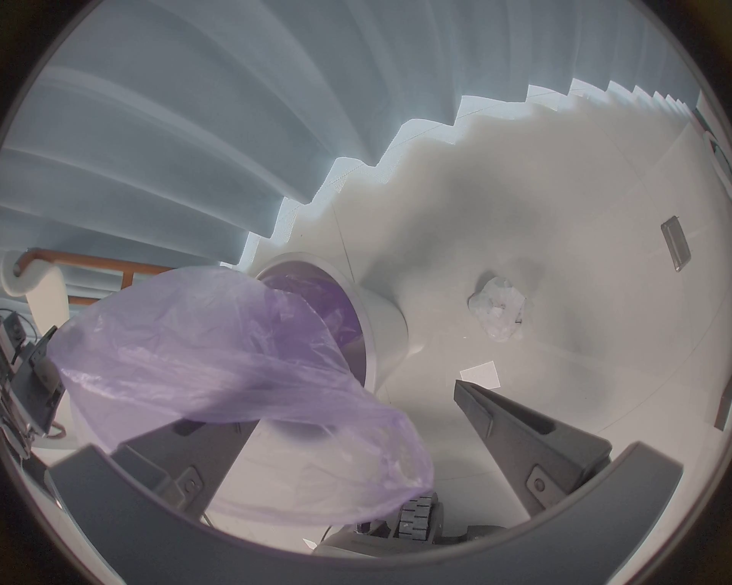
**Question:** I want to know how far the surface at (x=411, y=173) is from the surface at (x=283, y=280).
**Answer:** The distance is about 38.6 cm.

**Question:** I want to know how far the surface at (x=433, y=144) is from the surface at (x=499, y=167).
**Answer:** The distance is about 17.1 cm.

**Question:** I want to know how far the surface at (x=476, y=163) is from the surface at (x=408, y=121).
**Answer:** The distance is about 24.3 cm.

